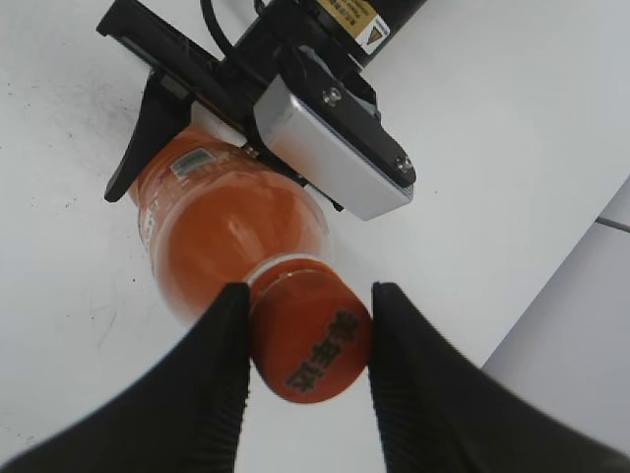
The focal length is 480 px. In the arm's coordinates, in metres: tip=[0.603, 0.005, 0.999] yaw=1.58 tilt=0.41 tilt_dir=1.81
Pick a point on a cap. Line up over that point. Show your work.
Cap: at (312, 343)
Going straight down, the gripper lands at: (312, 320)
Gap right in the picture ≈ -0.006 m
Gap up in the picture ≈ 0.003 m
Picture right, in the arm's axes = (cos(yaw), sin(yaw)) = (cos(1.58), sin(1.58)) = (-0.009, 1.000)
Picture up, in the arm's axes = (-sin(yaw), cos(yaw)) = (-1.000, -0.009)
Move = gap right × picture right + gap up × picture up = -0.006 × (-0.009, 1.000) + 0.003 × (-1.000, -0.009) = (-0.003, -0.006) m
New position = tip + move = (0.603, 0.005) + (-0.003, -0.006) = (0.600, -0.001) m
Distance to move = √((-0.003)² + (-0.006)²) = 0.007 m
Lined up already (within 0.02 m)? 0.007 < 0.02, so yes
